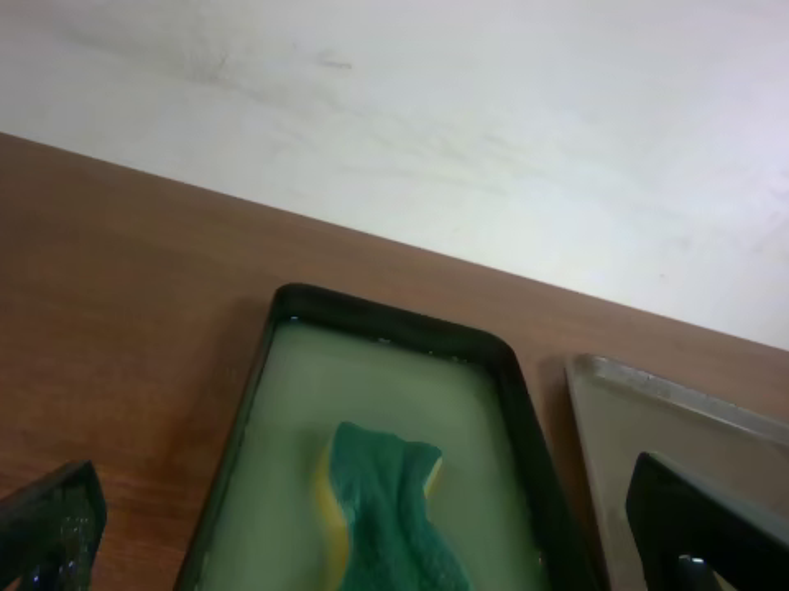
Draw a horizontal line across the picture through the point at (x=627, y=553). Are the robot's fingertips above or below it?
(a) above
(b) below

a

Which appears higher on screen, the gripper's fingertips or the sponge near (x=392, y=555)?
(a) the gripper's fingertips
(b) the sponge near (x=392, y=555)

a

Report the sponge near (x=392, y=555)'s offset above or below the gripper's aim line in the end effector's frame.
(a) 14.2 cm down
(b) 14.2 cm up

a

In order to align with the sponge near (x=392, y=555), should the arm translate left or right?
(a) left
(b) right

b

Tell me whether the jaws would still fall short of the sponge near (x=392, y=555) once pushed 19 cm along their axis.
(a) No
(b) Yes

a

